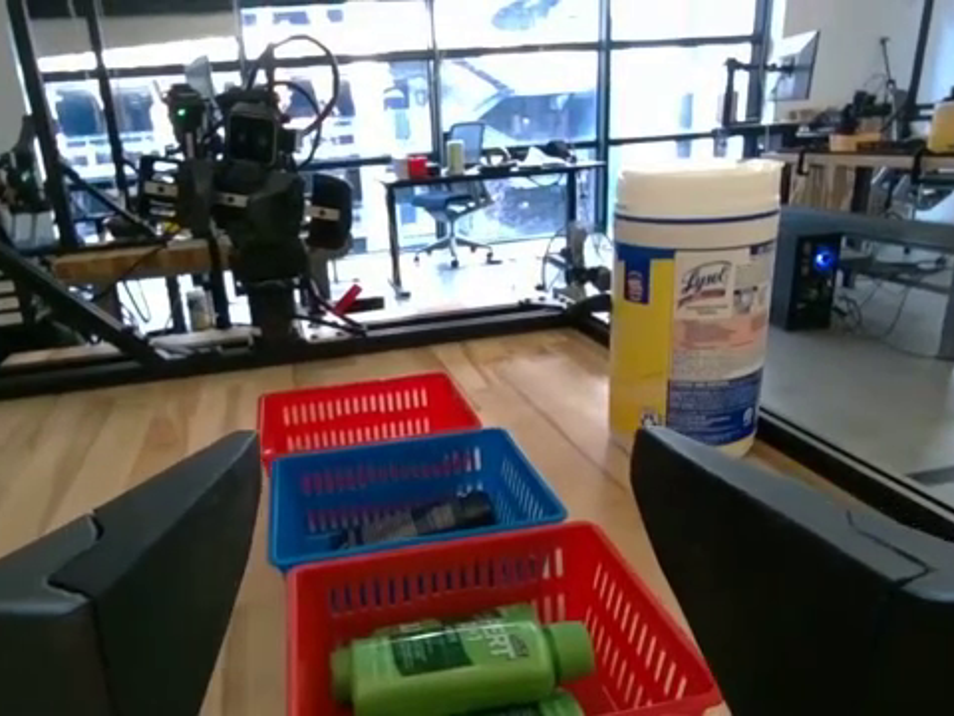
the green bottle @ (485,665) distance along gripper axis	10 cm
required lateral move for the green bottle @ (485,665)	right
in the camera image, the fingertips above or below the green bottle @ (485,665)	above
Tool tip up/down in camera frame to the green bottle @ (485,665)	down
